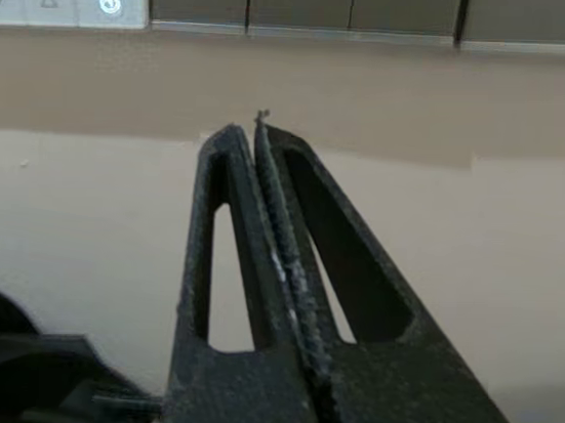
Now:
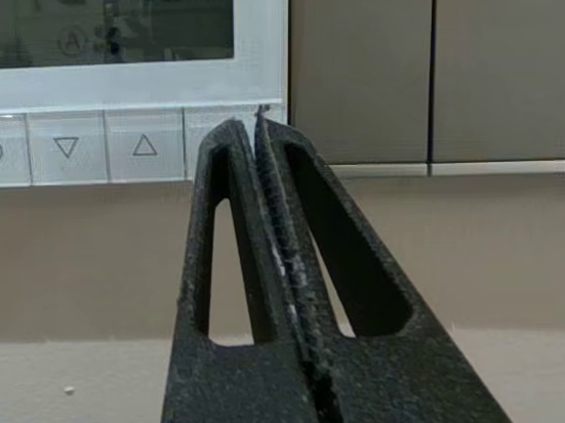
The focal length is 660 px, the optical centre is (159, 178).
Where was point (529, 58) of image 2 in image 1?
out of view
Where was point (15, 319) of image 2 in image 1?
out of view
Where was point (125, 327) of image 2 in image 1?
[59, 126]
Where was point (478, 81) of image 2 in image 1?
out of view
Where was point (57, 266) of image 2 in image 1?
[11, 79]
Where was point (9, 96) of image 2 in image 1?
out of view
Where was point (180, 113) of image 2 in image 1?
out of view
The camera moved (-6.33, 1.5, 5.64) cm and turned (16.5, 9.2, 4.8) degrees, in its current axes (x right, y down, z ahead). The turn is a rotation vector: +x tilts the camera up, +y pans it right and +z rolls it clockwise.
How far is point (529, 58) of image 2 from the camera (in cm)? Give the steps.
In image 1: out of view, so can't triangulate
Depth by eye ≈ 13.5 cm
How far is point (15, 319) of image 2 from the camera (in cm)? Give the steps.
In image 1: out of view, so can't triangulate
Depth by eye ≈ 16.6 cm
